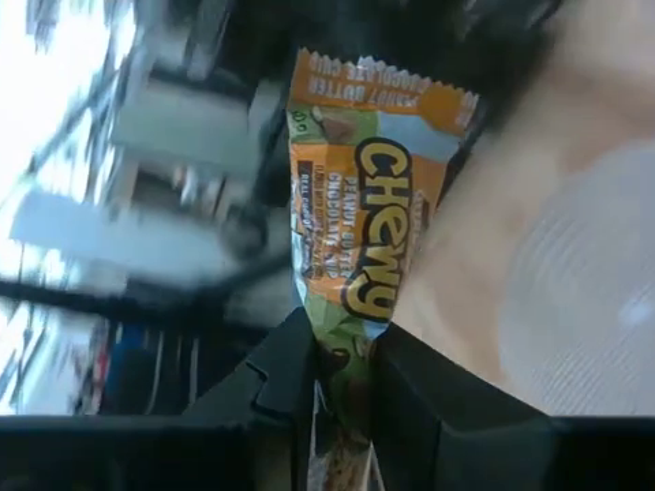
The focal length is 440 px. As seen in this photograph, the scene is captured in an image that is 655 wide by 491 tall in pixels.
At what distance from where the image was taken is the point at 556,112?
35.3 cm

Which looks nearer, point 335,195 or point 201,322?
point 335,195

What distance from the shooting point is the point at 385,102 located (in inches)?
3.57

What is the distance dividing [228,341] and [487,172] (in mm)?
337

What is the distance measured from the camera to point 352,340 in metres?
0.085

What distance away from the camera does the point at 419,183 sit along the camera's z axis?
0.287ft

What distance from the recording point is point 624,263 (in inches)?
10.64

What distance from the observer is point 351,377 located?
0.084 metres

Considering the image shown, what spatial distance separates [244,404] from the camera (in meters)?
0.060

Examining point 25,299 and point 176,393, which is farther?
point 176,393

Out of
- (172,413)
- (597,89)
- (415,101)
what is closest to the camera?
(415,101)

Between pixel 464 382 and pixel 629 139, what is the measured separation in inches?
11.46

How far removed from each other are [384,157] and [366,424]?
51 mm

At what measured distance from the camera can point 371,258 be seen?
3.32 inches

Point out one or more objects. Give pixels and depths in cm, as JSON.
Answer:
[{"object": "Granola Bar", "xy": [362, 220], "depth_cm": 8.5}]

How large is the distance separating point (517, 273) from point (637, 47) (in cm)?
16.6

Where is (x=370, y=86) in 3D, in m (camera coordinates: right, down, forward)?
(0.009, -0.032, 0.092)

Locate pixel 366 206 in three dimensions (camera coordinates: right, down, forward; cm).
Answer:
(0.7, -0.7, 8.5)
